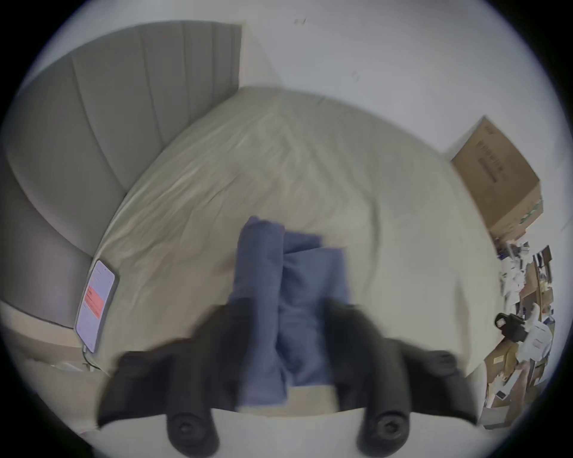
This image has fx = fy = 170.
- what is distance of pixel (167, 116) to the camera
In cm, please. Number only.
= 31.3
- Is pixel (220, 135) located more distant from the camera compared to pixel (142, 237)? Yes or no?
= Yes.
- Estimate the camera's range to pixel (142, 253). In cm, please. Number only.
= 22.0
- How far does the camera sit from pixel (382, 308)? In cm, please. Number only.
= 25.1
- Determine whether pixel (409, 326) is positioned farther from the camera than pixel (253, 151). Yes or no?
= No.
